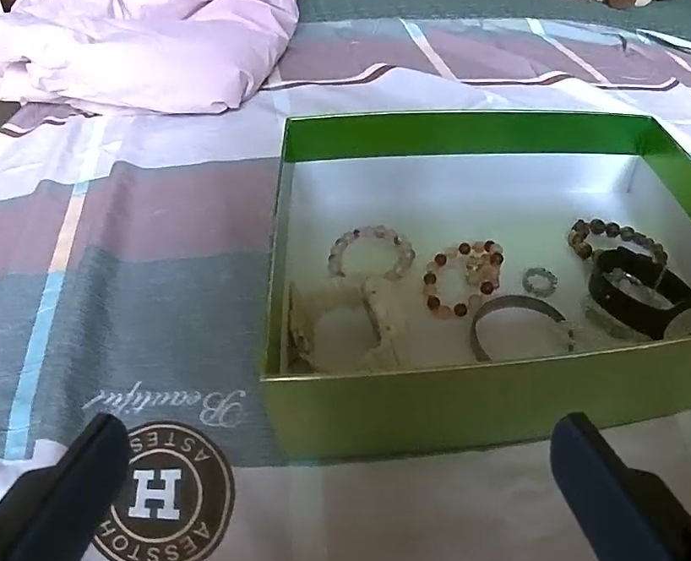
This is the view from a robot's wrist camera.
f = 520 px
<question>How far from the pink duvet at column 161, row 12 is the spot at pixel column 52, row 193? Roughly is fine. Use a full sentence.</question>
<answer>The spot at pixel column 52, row 193 and the pink duvet at column 161, row 12 sit about 25 cm from each other.</answer>
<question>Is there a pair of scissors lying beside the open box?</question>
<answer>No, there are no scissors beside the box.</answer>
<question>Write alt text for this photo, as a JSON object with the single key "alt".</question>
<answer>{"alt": "An open green box holding beaded bracelets and other bands, resting on patterned fabric near a bunched pale pink cloth"}</answer>
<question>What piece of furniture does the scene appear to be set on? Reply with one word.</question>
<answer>Bed</answer>
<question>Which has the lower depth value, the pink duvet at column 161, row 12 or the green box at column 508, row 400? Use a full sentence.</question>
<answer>In the comparison between the pink duvet at column 161, row 12 and the green box at column 508, row 400, the closer to the camera is the green box.</answer>
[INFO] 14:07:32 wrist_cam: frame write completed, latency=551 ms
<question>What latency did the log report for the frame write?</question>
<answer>The log reported a frame write latency of 551 ms.</answer>
